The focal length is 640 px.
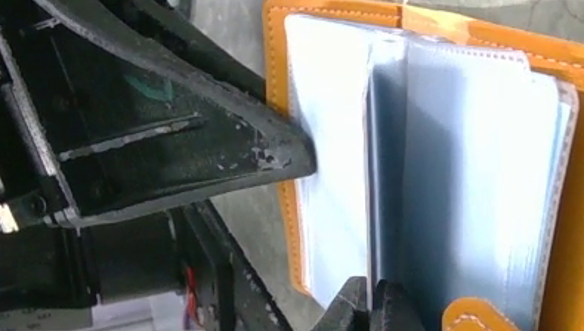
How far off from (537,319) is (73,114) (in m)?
0.165

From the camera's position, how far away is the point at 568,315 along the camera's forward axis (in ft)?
0.328

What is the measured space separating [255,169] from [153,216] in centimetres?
25.5

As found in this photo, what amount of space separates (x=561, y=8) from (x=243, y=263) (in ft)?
0.883

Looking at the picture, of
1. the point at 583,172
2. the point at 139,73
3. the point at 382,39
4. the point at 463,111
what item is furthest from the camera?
the point at 139,73

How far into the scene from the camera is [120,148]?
222 mm

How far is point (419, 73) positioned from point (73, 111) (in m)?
0.126

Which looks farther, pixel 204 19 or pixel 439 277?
pixel 204 19

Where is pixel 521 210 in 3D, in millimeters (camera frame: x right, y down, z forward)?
(39, 8, 105)

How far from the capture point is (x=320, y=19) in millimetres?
177

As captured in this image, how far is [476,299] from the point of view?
111 millimetres

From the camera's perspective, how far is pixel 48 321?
41.0 centimetres

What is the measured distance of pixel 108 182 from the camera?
0.741 feet

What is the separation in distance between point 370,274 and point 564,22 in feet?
0.231

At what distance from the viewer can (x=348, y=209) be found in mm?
180

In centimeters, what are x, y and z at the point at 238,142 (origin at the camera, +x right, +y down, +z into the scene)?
(-1.5, -0.7, 20.7)

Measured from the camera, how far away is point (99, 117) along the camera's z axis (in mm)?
221

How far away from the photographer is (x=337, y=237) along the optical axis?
0.191 meters

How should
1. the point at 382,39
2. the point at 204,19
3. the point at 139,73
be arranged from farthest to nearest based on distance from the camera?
the point at 204,19 > the point at 139,73 > the point at 382,39

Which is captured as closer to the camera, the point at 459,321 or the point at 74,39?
the point at 459,321

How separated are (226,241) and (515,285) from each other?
0.927ft

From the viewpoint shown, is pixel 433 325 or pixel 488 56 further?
pixel 433 325

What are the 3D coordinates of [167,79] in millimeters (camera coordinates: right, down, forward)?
(-36, -26, 208)
